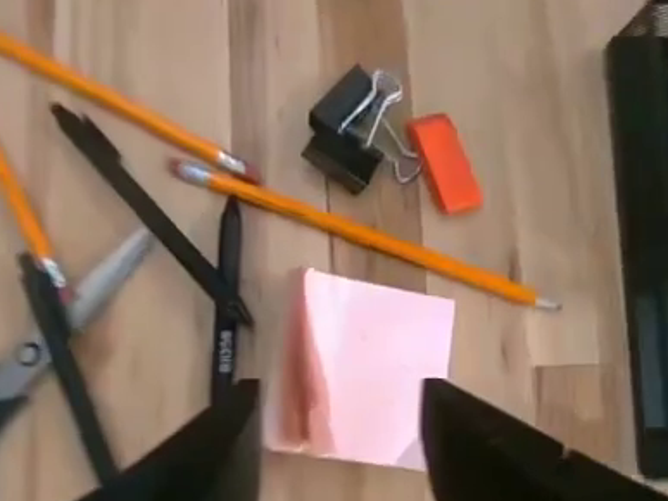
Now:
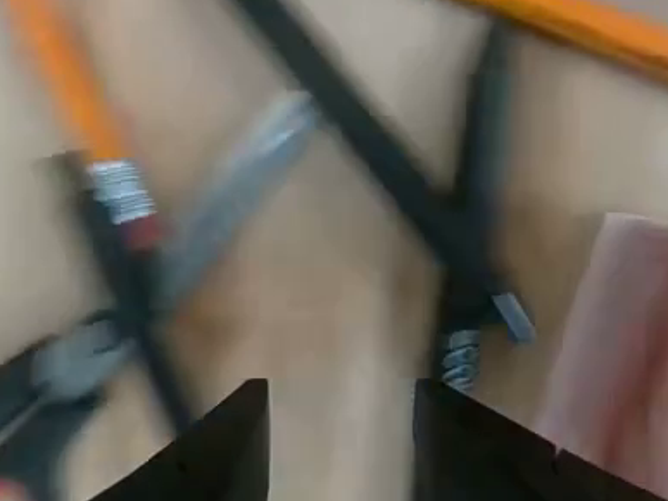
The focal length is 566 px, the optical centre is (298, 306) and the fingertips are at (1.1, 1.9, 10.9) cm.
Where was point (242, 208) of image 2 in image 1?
[118, 280]
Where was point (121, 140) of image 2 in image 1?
[50, 249]
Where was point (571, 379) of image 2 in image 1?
[280, 352]
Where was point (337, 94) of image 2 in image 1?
[164, 228]
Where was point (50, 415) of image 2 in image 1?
out of view
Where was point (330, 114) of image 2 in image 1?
[159, 236]
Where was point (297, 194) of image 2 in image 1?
[145, 275]
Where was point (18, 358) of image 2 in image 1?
out of view
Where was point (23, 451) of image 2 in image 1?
out of view
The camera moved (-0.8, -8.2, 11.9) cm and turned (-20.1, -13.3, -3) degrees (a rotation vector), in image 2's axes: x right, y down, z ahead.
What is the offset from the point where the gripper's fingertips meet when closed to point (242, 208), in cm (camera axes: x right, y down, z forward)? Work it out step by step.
In image 1: (118, 280)
Lens distortion: small
With the camera's turn undone = (118, 280) rotated by (20.1, 13.3, 3) degrees = (254, 68)
Shift in y = 68 - 208 = -140 px
Pixels from centre = 68 - 306 = -238 px
Depth = (focal length * move down - pixels from centre * move ahead) / shift = (566 * (-8.2) - (-238) * 11.9) / (-140) = (-4641.2 - (-2832.2)) / (-140) = -1809 / (-140) = 12.9 cm
Right of the camera = (x - centre x) * depth / focal length = (242 - 298) * 12.9 / 566 = -1.3 cm
Down from the camera = (y - centre y) * depth / focal length = (208 - 306) * 12.9 / 566 = -2.2 cm
From the fingertips = (right, down, depth) - fingertips = (-1.3, -2.2, 12.9) - (1.1, 1.9, 10.9) = (-2.4, -4.1, 2.0) cm
If I closed now, would that point be between the fingertips? no
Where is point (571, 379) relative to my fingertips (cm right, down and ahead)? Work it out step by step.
In image 1: (280, 352)
Lens distortion: small
With the camera's turn undone = (280, 352) rotated by (20.1, 13.3, 3) degrees = (419, 150)
Shift in y = 150 - 379 = -229 px
Pixels from centre = 150 - 306 = -156 px
Depth = (focal length * move down - pixels from centre * move ahead) / shift = (566 * (-8.2) - (-156) * 11.9) / (-229) = (-4641.2 - (-1856.4)) / (-229) = -2784.8 / (-229) = 12.2 cm
Right of the camera = (x - centre x) * depth / focal length = (571 - 298) * 12.2 / 566 = 5.9 cm
Down from the camera = (y - centre y) * depth / focal length = (379 - 306) * 12.2 / 566 = 1.6 cm
From the fingertips = (right, down, depth) - fingertips = (5.9, 1.6, 12.2) - (1.1, 1.9, 10.9) = (4.8, -0.3, 1.3) cm
If I closed now, would that point be between the fingertips? maybe
